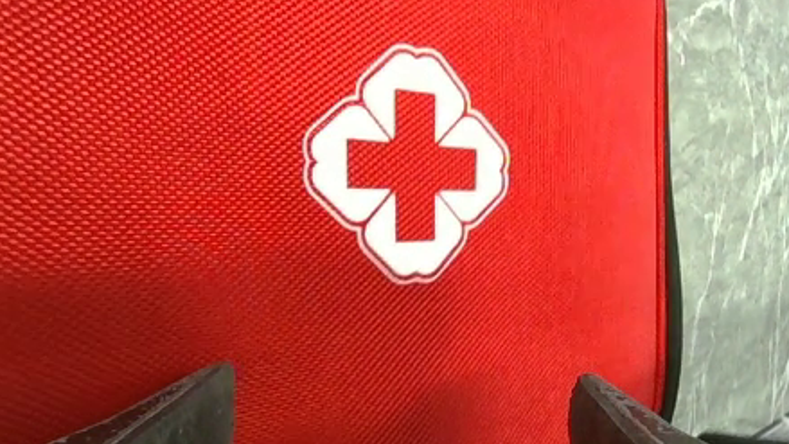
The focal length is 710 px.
In this image, is the cross @ <410, 166> less than 1 inch from the tips of the fingers? Write 1 for yes and 0 for no.
Answer:
0
